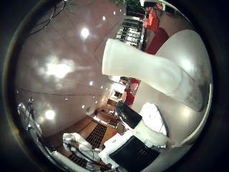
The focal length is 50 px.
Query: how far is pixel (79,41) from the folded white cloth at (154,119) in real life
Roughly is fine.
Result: 302 centimeters.
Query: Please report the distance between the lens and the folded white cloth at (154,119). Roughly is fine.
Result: 19 centimeters.
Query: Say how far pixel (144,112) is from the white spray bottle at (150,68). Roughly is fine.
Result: 37 centimeters.
